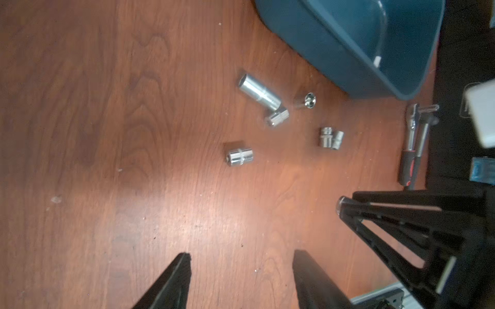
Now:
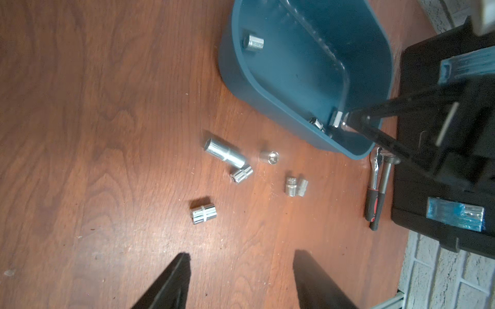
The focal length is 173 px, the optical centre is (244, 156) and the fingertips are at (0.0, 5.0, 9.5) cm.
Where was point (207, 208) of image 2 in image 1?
[243, 151]
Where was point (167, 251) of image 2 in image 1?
[204, 196]
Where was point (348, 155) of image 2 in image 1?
[396, 93]
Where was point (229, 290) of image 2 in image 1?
[264, 243]
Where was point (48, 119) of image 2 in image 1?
[84, 38]
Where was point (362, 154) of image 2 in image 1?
[410, 94]
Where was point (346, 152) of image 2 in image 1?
[394, 89]
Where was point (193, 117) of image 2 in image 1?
[226, 51]
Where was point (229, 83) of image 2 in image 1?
[264, 10]
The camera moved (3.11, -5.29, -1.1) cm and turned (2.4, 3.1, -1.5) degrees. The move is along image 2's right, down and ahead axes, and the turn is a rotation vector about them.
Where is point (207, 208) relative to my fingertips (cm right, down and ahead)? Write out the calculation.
Same point in image 1: (243, 151)
Lens distortion: small, but non-square pixels can throw off triangulation
Depth ~ 19.5 cm
Right of the camera ~ -4.2 cm
Down from the camera ~ 5.5 cm
Offset = (right, down, depth) - fingertips = (-4.2, 5.5, 19.5) - (0.0, 5.0, 9.5) = (-4.2, 0.5, 10.0) cm
Between the fingers? no
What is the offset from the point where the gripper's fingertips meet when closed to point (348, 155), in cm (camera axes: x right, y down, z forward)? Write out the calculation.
Same point in image 1: (396, 93)
Lens distortion: small, but non-square pixels can throw off triangulation
Depth ~ 22.0 cm
Right of the camera = (x - centre x) * depth / focal length = (348 - 244) * 22.0 / 173 = 13.2 cm
Down from the camera = (y - centre y) * depth / focal length = (155 - 156) * 22.0 / 173 = -0.1 cm
Offset = (right, down, depth) - fingertips = (13.2, -0.1, 22.0) - (0.0, 5.0, 9.5) = (13.2, -5.1, 12.5) cm
Between the fingers? no
